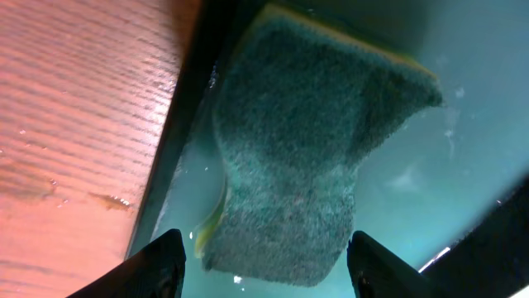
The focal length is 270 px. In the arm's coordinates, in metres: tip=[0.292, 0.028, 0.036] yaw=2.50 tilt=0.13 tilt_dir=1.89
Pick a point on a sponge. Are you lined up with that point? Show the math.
Sponge: at (320, 93)
Spot straight below the gripper: (259, 209)
Offset right in the picture ≈ 0.020 m
Offset up in the picture ≈ 0.049 m
Picture right, in the arm's axes = (cos(yaw), sin(yaw)) = (cos(2.50), sin(2.50)) = (-0.801, 0.598)
Picture up, in the arm's axes = (-sin(yaw), cos(yaw)) = (-0.598, -0.801)
Move = offset right × picture right + offset up × picture up = 0.020 × (-0.801, 0.598) + 0.049 × (-0.598, -0.801) = (-0.045, -0.027) m
Goal = tip + move = (0.292, 0.028) + (-0.045, -0.027) = (0.247, 0.001) m
Length of the move = √((-0.045)² + (-0.027)²) = 0.052 m
Lined up (within 0.02 m)? 0.052 ≥ 0.02, so no
